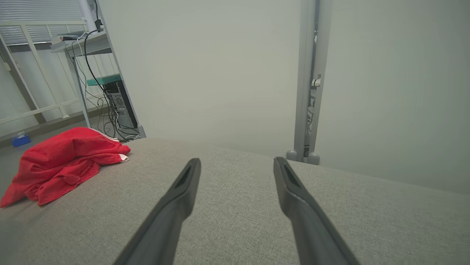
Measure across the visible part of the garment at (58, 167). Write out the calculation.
Real size ≈ 11.7 cm
Opposite edges: (44, 141), (71, 190)
Apparent size = √((71 - 44)² + (190 - 141)²) = 56 px
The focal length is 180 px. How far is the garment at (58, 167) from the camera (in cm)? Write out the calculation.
Distance from the camera = focal length · real size / apparent size = 180 · 11.7 / 56 = 37.6 cm
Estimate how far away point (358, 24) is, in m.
0.43
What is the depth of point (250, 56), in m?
0.59
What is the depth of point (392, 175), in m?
0.54
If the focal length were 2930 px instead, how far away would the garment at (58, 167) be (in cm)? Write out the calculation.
Distance from the camera = focal length · real size / apparent size = 2930 · 11.7 / 56 = 612.2 cm
